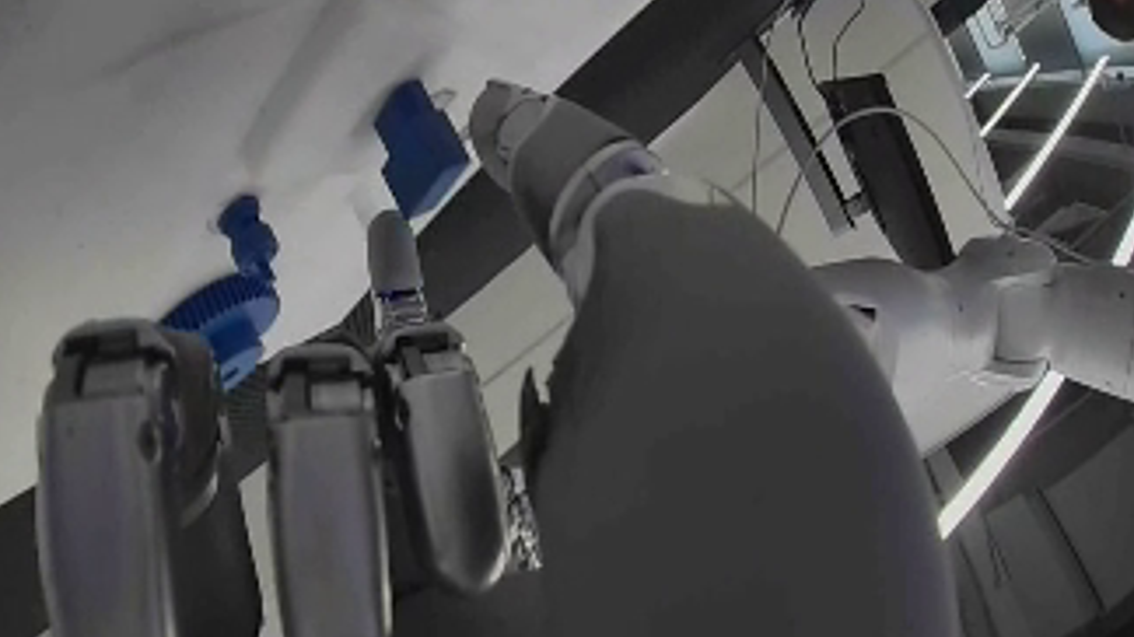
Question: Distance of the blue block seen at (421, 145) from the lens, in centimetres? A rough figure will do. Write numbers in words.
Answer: Twelve centimetres.

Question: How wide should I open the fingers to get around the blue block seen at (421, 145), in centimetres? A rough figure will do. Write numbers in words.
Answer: Two centimetres.

